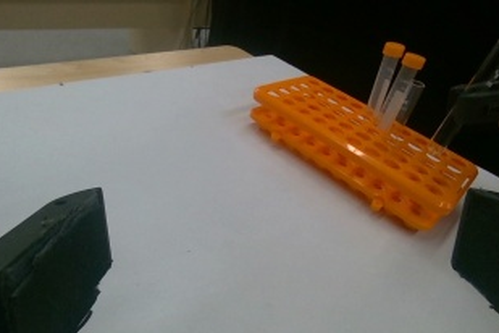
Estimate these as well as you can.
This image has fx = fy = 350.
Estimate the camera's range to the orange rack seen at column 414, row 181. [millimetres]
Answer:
329 millimetres
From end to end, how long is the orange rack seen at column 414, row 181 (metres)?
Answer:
0.237 metres
